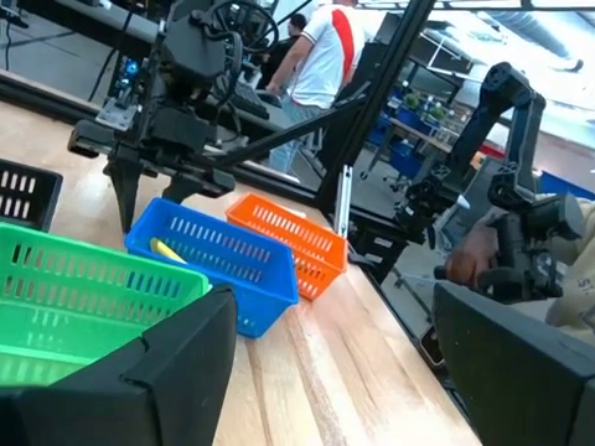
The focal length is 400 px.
**Question:** Does the spot at (218, 56) or the spot at (462, 326) sit farther from the camera? Tell me briefly.
**Answer:** The spot at (218, 56) is the farther one.

**Question:** Range to the spot at (591, 56)? (Unit: mm) Tell me briefly.
**Answer:** Estimated at 3607 millimetres.

**Question:** Depth of the spot at (296, 335) from the viewer? (Unit: mm) Tell me briefly.
**Answer:** Depth: 402 millimetres.

**Question:** The spot at (511, 388) nearer to the lens than the spot at (254, 110)?
**Answer:** Yes

